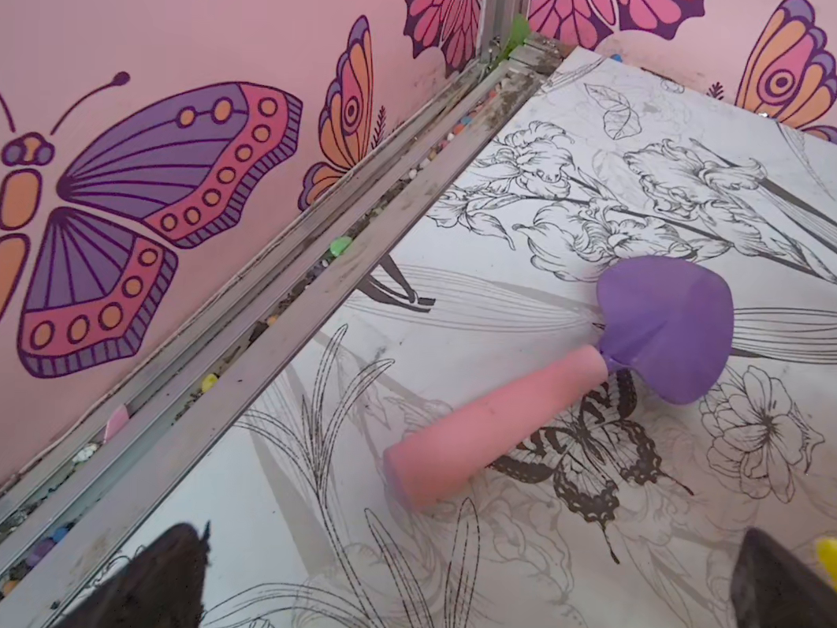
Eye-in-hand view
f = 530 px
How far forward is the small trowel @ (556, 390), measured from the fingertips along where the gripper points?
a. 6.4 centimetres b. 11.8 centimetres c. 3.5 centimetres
b. 11.8 centimetres
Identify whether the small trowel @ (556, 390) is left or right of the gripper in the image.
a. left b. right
b. right
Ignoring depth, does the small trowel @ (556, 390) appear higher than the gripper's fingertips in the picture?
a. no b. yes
b. yes
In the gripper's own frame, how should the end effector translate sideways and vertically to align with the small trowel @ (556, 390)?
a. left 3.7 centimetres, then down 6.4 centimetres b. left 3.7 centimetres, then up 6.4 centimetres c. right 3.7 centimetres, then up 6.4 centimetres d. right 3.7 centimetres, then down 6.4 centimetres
d. right 3.7 centimetres, then down 6.4 centimetres
